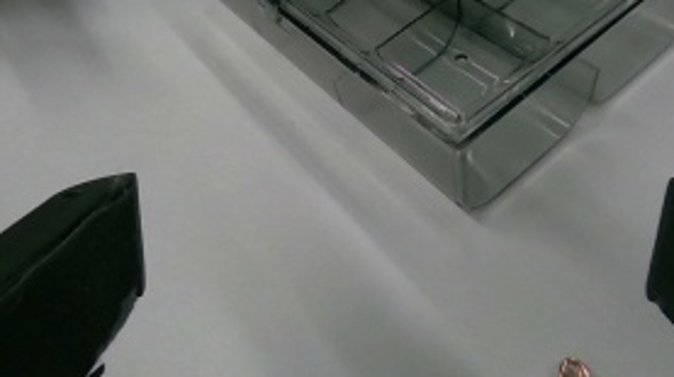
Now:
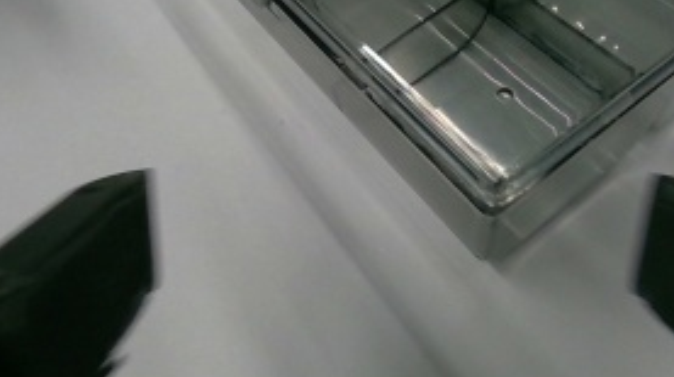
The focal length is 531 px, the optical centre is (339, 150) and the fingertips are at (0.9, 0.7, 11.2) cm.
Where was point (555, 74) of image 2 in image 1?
[512, 63]
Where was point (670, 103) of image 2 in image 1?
[601, 76]
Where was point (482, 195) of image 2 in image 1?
[448, 128]
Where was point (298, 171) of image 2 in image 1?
[307, 158]
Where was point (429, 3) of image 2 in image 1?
[410, 21]
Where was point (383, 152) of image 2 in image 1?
[377, 131]
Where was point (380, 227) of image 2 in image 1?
[378, 194]
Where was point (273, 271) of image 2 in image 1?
[289, 237]
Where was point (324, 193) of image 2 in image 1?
[330, 173]
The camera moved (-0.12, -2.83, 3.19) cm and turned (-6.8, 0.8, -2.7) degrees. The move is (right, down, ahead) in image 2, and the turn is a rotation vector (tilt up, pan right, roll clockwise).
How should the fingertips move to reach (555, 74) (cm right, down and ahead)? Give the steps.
In image 1: (512, 63)
Lens distortion: small
Without the rotation = (512, 63) rotated by (6.8, -0.8, 2.7) degrees = (514, 6)
Disparity in y = 6 − 74 = -68 px
Pixels from centre = 6 − 150 = -144 px
Depth = (focal length × move down − pixels from centre × move ahead) / disparity = (531 × (-2.83) − (-144) × 3.19) / (-68) = (-1502.73 − (-459.36)) / (-68) = -1043.37 / (-68) = 15.3 cm
Right of the camera = (x − centre x) × depth / focal length = (555 − 339) × 15.3 / 531 = 6.2 cm
Down from the camera = (y − centre y) × depth / focal length = (74 − 150) × 15.3 / 531 = -2.2 cm
From the fingertips = (right, down, depth) − fingertips = (6.2, -2.2, 15.3) − (0.9, 0.7, 11.2) = (5.3, -2.9, 4.1) cm
Would closing now pinch that exact spot? no
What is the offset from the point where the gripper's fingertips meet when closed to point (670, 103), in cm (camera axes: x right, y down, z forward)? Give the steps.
In image 1: (601, 76)
Lens distortion: small
Without the rotation = (601, 76) rotated by (6.8, -0.8, 2.7) degrees = (602, 24)
Disparity in y = 24 − 103 = -79 px
Pixels from centre = 24 − 150 = -126 px
Depth = (focal length × move down − pixels from centre × move ahead) / disparity = (531 × (-2.83) − (-126) × 3.19) / (-79) = (-1502.73 − (-401.94)) / (-79) = -1100.79 / (-79) = 13.9 cm
Right of the camera = (x − centre x) × depth / focal length = (670 − 339) × 13.9 / 531 = 8.7 cm
Down from the camera = (y − centre y) × depth / focal length = (103 − 150) × 13.9 / 531 = -1.2 cm
From the fingertips = (right, down, depth) − fingertips = (8.7, -1.2, 13.9) − (0.9, 0.7, 11.2) = (7.8, -1.9, 2.7) cm
Would closing now pinch that exact spot? no
